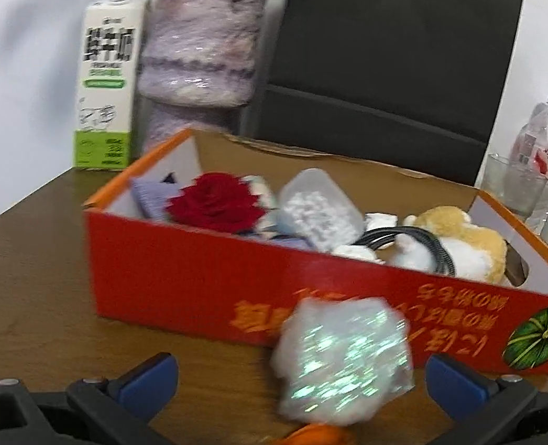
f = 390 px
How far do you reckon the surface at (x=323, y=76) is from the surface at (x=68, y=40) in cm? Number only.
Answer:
40
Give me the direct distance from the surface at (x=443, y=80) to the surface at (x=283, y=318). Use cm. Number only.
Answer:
32
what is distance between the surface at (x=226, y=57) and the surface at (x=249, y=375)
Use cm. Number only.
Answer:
32
